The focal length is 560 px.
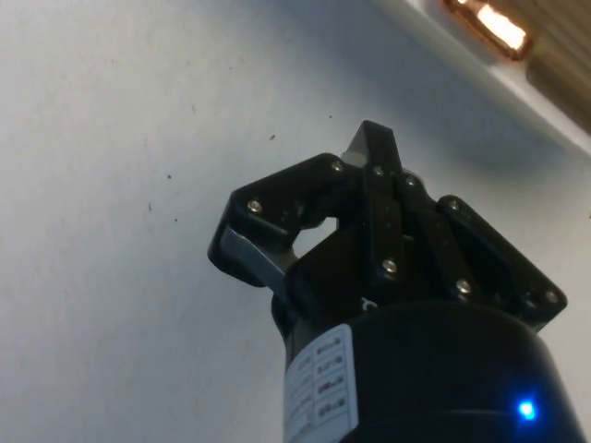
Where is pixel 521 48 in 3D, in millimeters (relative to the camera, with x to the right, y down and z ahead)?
(91, -75, 231)

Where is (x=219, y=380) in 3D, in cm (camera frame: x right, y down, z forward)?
(-5.7, 11.0, 41.4)

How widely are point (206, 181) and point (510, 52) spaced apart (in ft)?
0.69

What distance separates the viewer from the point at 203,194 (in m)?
0.38

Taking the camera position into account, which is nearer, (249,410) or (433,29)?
(433,29)

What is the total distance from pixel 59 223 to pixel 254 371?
6.72 inches

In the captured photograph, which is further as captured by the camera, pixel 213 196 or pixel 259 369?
pixel 259 369

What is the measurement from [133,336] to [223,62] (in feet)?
0.65

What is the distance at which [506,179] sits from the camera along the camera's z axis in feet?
1.29

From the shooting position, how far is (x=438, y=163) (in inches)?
15.17

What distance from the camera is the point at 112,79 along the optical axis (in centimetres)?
35.5

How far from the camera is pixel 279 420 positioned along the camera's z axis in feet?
1.40

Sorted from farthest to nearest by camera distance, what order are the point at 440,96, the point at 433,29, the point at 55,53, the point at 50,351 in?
the point at 50,351, the point at 440,96, the point at 55,53, the point at 433,29

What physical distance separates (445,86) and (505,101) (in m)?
0.04

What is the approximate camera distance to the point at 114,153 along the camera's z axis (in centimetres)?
36.7

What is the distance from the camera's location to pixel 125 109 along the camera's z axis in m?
0.36

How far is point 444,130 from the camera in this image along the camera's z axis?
1.246ft

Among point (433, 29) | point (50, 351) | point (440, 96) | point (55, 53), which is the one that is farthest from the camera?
point (50, 351)

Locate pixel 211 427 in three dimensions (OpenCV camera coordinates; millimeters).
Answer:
(-65, 147, 423)

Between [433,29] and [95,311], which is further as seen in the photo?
[95,311]

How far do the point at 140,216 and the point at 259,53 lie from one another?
0.436ft

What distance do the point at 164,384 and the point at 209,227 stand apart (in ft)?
0.40

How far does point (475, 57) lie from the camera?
0.24 metres
